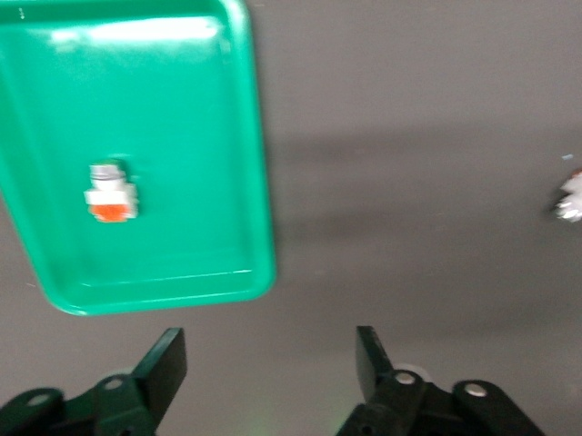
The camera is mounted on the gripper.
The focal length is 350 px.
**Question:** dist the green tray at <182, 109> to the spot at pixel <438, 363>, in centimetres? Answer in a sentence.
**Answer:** As the crow flies, the green tray at <182, 109> to the spot at pixel <438, 363> is 50.5 centimetres.

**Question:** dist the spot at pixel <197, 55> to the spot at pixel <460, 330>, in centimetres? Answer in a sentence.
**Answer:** As the crow flies, the spot at pixel <197, 55> to the spot at pixel <460, 330> is 49.5 centimetres.

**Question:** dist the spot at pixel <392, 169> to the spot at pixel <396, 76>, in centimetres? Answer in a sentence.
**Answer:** As the crow flies, the spot at pixel <392, 169> to the spot at pixel <396, 76> is 10.0 centimetres.

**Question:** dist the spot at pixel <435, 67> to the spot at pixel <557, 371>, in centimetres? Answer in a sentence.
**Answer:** As the crow flies, the spot at pixel <435, 67> to the spot at pixel <557, 371> is 52.4 centimetres.

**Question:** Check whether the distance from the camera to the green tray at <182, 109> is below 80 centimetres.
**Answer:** Yep

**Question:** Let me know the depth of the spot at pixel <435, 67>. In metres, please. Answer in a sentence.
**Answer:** The estimated depth of the spot at pixel <435, 67> from the camera is 0.365 metres.

